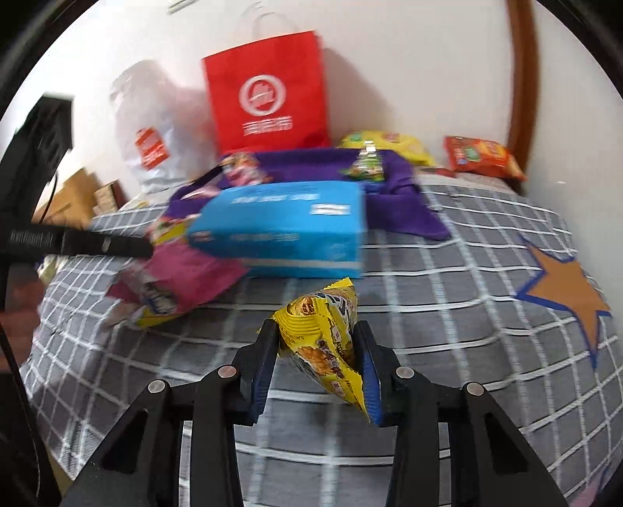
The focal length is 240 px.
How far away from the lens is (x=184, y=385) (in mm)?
69

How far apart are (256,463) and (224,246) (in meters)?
0.17

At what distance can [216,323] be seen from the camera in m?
0.18

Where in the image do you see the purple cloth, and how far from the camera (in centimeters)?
[405,203], 23.6 centimeters

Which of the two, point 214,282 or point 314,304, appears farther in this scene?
point 214,282

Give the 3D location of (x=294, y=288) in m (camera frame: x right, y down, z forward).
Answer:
(-0.019, 0.020, 0.206)

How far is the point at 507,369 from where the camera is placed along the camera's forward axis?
0.381 ft

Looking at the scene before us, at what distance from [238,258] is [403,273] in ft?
0.49

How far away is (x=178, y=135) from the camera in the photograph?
1.255 feet

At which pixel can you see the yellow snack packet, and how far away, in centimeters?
(325, 332), 9.6 centimeters

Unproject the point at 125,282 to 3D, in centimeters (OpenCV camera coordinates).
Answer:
(-15.4, 1.3, 14.9)

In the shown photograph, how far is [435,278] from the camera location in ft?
0.64

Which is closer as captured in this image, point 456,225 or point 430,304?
point 430,304

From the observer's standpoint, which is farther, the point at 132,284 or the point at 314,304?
the point at 132,284

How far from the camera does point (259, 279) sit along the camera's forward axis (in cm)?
21.8

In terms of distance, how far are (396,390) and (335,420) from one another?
0.229ft

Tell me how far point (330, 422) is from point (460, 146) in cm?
53.5

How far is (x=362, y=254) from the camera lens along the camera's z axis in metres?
0.23

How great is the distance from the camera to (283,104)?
1.205ft
